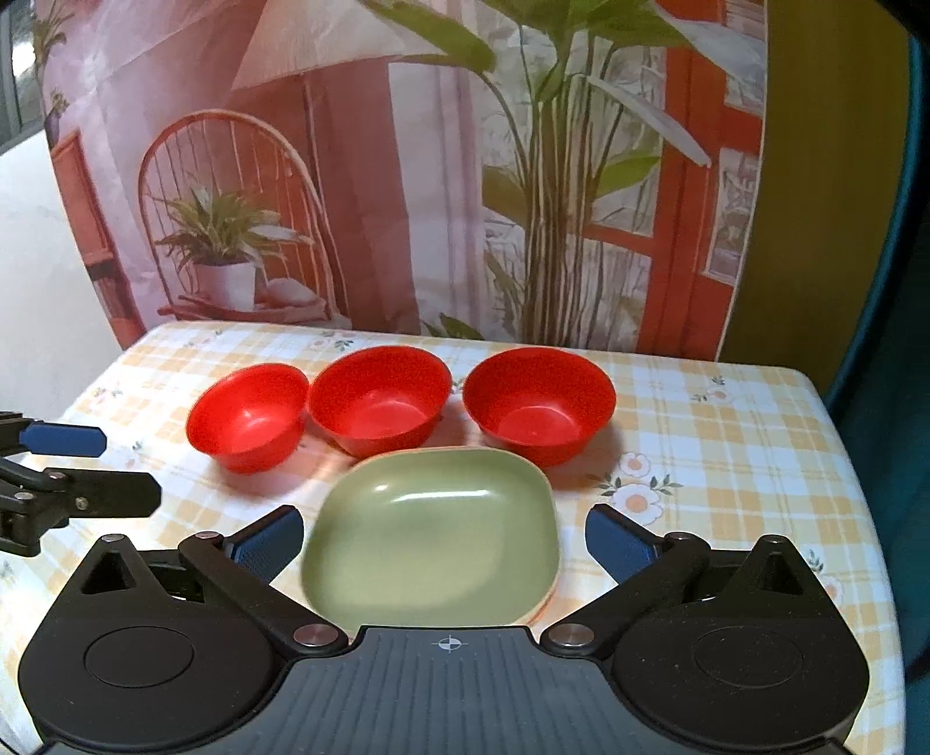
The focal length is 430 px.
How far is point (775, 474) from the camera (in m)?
0.295
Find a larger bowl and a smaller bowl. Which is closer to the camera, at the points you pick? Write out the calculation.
Larger bowl: at (428, 536), depth ≈ 29.2 cm
Smaller bowl: at (379, 399), depth ≈ 40.0 cm
Compare the depths: 29.2 < 40.0
Closer to the camera: larger bowl
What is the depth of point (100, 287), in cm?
76.6
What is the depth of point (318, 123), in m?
0.426
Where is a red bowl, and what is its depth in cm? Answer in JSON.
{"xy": [544, 402], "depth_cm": 38.1}
